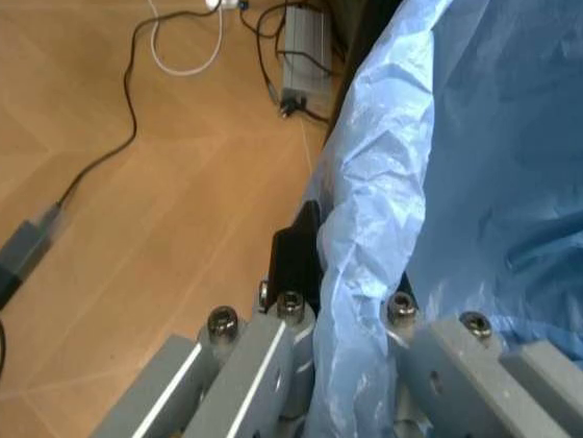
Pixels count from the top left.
1. The spot at 161,262 — depth?
(A) 0.721 m (B) 1.315 m (C) 2.400 m (D) 4.377 m
A
2. Depth to the spot at 185,183, please.
(A) 1.554 m (B) 3.017 m (C) 0.800 m
C
3. Tell me how far it is between the spot at 148,216 and the spot at 161,262.
(A) 0.044 m (B) 0.091 m
B
4. Estimate the camera's range to the spot at 158,42.
(A) 4.321 m (B) 2.037 m (C) 9.166 m (D) 0.960 m
D
5. Tell me the distance from the viewpoint to the spot at 148,216.
(A) 1.169 m (B) 0.756 m
B
6. Need depth of the spot at 58,2 from the camera.
(A) 0.509 m (B) 0.265 m (C) 0.975 m (D) 1.868 m
C
7. Does the spot at 287,96 lie farther from the camera than the spot at 4,252?
(A) Yes (B) No
A
